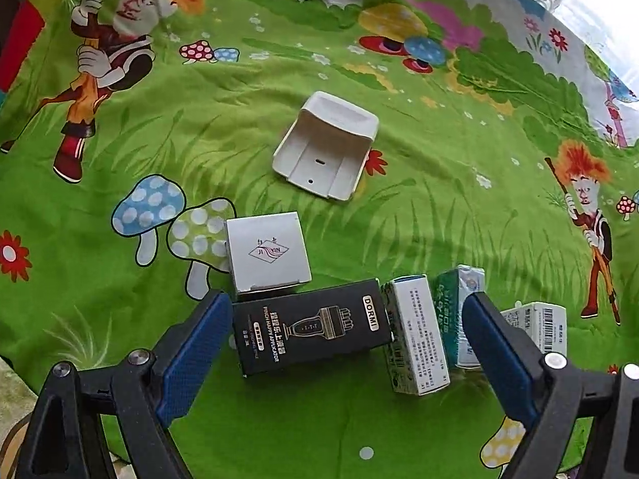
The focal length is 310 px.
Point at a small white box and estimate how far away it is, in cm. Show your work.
Pixel: (267, 245)
Opposite edges: (262, 216), (273, 289)
Apparent span = √((273 − 262)² + (289 − 216)²) = 74 px
Real span ≈ 3.9 cm
Depth = focal length × real span ÷ apparent span = 310 × 3.9 ÷ 74 = 16.3 cm
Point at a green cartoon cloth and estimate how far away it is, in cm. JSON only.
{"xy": [154, 98], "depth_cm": 21.6}
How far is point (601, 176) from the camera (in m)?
0.359
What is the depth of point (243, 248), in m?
0.153
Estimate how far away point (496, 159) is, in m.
0.315
